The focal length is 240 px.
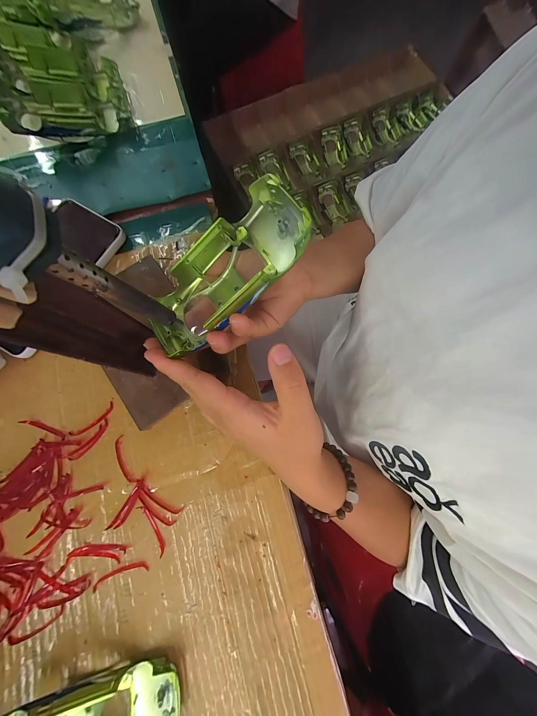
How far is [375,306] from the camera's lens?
8.63 inches

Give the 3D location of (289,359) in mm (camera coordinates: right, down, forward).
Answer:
(13, 1, 149)

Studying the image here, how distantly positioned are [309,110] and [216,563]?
1.014m

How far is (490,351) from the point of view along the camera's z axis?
14.7cm

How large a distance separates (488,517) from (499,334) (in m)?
0.109

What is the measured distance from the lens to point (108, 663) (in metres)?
0.190

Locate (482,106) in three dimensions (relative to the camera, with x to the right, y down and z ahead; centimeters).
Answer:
(15.2, -17.8, 17.0)

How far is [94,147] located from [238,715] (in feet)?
1.882

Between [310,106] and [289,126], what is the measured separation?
7.1 cm

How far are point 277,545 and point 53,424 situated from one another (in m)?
0.234

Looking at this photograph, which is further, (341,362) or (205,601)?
(341,362)

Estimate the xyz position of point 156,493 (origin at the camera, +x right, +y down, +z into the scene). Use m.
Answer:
(-0.102, 0.123, 0.218)

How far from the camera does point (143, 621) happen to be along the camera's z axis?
197 mm

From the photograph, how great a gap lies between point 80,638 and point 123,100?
55.2 cm

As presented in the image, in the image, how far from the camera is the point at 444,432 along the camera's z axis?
0.158 m

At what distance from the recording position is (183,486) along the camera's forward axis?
220mm

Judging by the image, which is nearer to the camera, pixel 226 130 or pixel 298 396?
pixel 298 396

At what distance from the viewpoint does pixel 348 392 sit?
0.259m

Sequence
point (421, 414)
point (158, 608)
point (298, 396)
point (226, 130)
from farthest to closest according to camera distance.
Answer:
point (226, 130)
point (158, 608)
point (421, 414)
point (298, 396)

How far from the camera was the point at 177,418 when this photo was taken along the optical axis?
0.760ft

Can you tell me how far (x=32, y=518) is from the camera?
0.208 meters

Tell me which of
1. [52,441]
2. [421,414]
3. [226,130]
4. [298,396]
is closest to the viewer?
[298,396]
